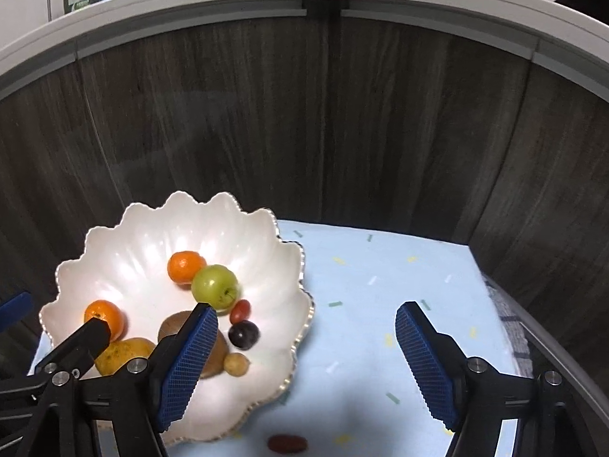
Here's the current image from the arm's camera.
Q1. Tell which is farther away: the red oblong fruit at (286, 444) or the pale blue cloth.
A1. the pale blue cloth

Q2. What is the direct line distance between the pale blue cloth at (396, 280) and the small red fruit at (241, 311)?
A2. ~18.0 centimetres

Q3. the depth at the small red fruit at (241, 311)?
A3. ~27.6 centimetres

Q4. How much is the width of the dark grape?
A4. ~2.7 centimetres

Q5. Where along the depth axis is the dark grape, counting from the camera?
A5. ~24.7 centimetres

Q6. how far the white scalloped bowl at (188, 204) from the red oblong fruit at (286, 444)
A6. ~28.1 centimetres

